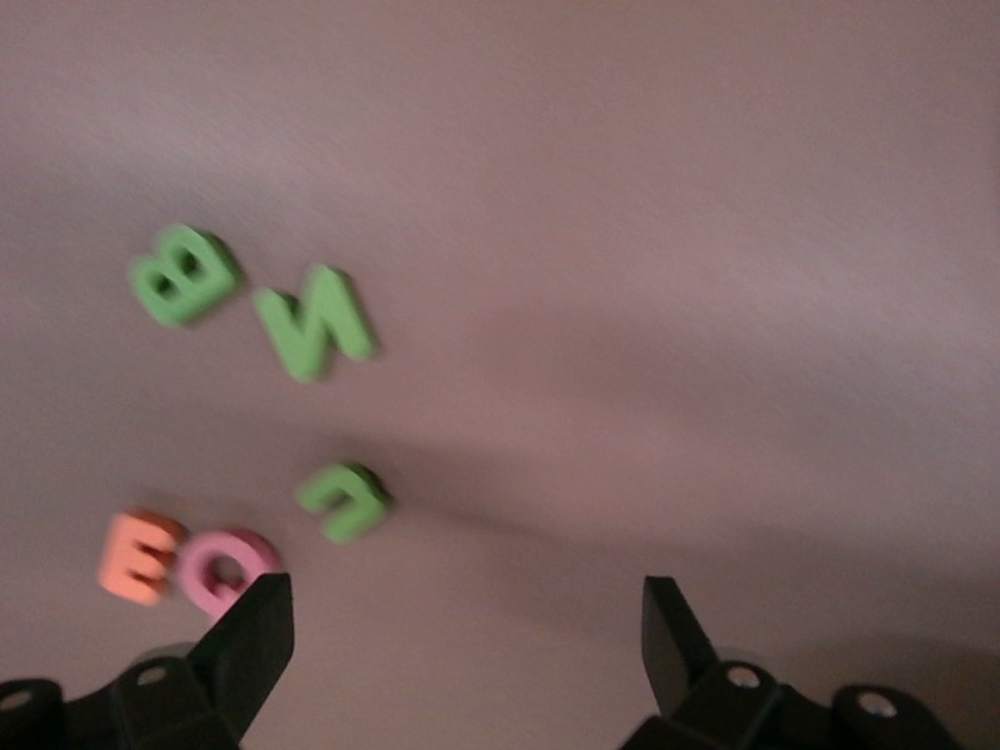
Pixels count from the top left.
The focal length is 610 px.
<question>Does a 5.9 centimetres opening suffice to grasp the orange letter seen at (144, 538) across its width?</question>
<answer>yes</answer>
